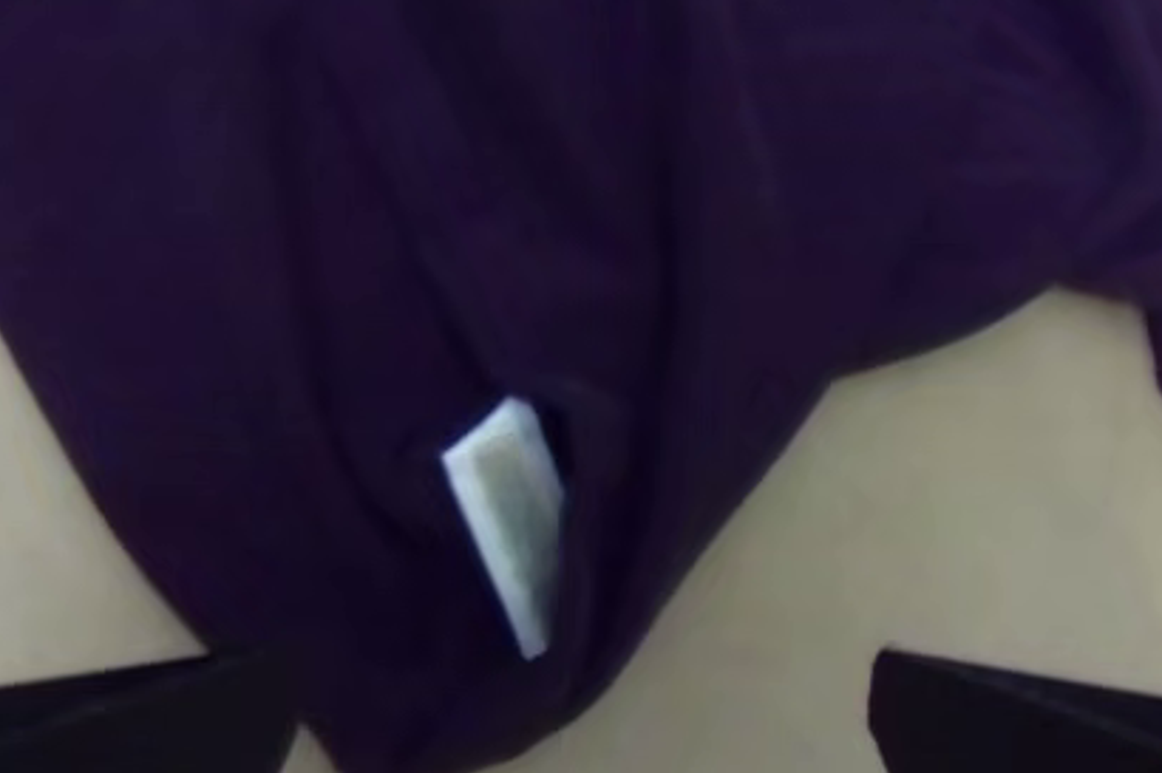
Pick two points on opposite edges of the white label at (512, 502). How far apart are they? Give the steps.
Real span ≈ 3.7 cm
Endpoints: (482, 421), (555, 615)
Apparent span = sqrt((555 - 482)^2 + (615 - 421)^2) = 207 px
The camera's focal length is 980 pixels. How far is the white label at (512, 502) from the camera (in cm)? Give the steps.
Distance = focal length * real span / apparent span = 980 * 3.7 / 207 = 17.5 cm
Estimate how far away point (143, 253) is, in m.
0.16
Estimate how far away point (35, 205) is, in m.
0.16
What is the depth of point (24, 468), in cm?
15.4
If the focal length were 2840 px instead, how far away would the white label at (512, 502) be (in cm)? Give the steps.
Distance = focal length * real span / apparent span = 2840 * 3.7 / 207 = 50.8 cm
